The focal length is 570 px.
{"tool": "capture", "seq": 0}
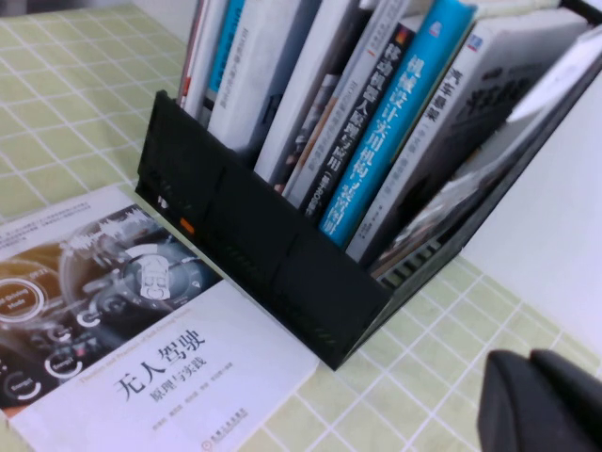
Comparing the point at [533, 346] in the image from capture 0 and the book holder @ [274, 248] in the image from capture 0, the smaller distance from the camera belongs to the book holder @ [274, 248] in the image from capture 0.
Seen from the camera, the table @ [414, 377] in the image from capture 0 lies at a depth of 18.9 in.
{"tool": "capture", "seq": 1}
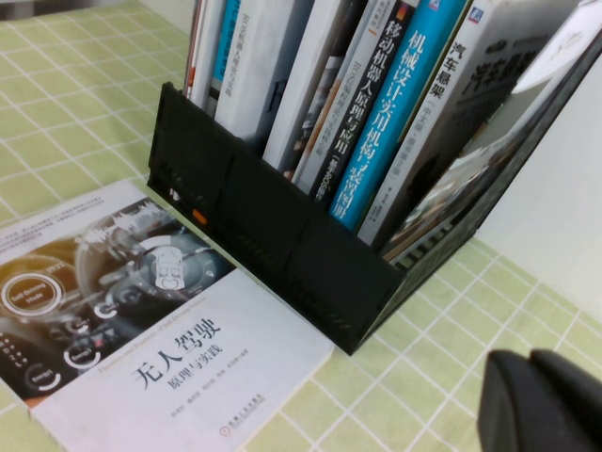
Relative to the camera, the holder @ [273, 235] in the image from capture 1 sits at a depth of 17.9 in.
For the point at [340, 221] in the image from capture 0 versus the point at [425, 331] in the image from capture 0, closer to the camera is the point at [340, 221] in the image from capture 0.
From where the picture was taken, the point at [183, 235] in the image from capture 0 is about 20.1 in away.
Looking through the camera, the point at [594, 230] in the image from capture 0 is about 21.3 in away.
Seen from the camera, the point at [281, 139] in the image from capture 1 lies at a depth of 17.9 in.
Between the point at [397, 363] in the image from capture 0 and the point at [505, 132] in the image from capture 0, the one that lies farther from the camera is the point at [397, 363] in the image from capture 0.
